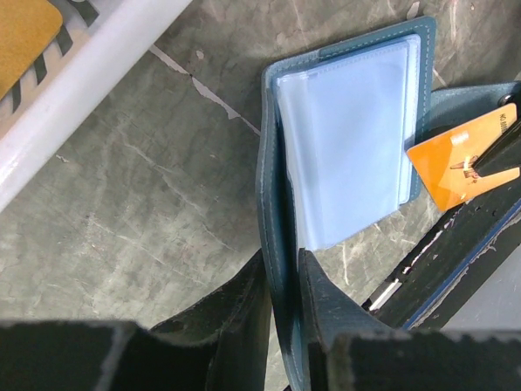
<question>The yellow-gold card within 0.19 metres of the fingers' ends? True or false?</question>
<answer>True.</answer>
